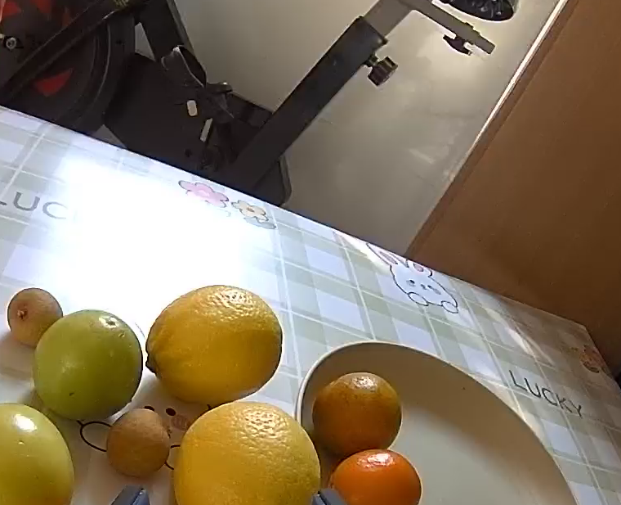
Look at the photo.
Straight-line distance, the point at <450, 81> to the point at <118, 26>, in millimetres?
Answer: 654 millimetres
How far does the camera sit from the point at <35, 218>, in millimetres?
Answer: 325 millimetres
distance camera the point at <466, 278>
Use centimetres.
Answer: 70.3 centimetres
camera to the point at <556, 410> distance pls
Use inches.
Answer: 17.7 inches
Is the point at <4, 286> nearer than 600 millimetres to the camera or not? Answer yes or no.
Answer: Yes
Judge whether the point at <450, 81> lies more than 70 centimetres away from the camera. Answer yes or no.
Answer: Yes
